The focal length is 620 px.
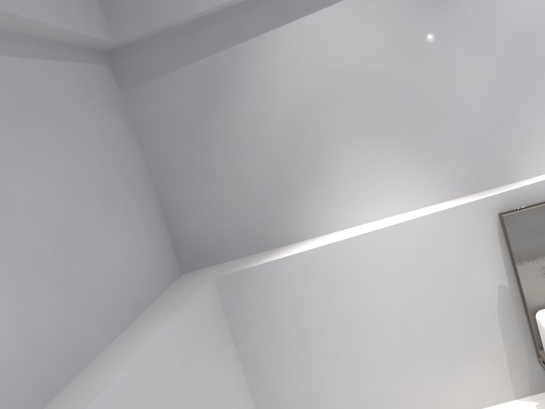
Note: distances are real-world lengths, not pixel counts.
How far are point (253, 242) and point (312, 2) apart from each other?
110cm

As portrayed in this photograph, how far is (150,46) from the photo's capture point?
2.81 meters

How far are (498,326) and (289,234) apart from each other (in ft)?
3.26

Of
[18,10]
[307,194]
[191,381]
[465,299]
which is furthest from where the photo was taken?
[307,194]

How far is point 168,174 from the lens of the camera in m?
2.90

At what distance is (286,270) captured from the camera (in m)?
2.64

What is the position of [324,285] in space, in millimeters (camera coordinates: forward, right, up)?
(2644, 224, -346)

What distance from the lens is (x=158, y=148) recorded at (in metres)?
2.88

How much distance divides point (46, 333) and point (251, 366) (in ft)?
3.78

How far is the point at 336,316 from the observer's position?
2661mm

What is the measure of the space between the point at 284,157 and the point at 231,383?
1019mm

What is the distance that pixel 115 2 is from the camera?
2.69 meters

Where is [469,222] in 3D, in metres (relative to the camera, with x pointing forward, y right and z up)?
(2.59, 0.82, -0.08)

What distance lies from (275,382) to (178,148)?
115 centimetres

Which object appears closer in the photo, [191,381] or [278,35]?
[191,381]

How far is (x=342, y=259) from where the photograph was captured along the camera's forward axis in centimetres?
263

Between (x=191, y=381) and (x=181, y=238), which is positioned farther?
(x=181, y=238)

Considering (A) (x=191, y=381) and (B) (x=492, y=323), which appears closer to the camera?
(A) (x=191, y=381)

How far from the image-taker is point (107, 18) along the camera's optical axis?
8.87 feet

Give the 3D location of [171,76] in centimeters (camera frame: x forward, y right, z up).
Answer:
(282, -46, 58)

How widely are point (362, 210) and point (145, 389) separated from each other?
4.43ft

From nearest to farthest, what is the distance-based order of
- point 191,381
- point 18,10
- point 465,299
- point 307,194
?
1. point 18,10
2. point 191,381
3. point 465,299
4. point 307,194

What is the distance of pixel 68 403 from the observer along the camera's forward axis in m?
1.61
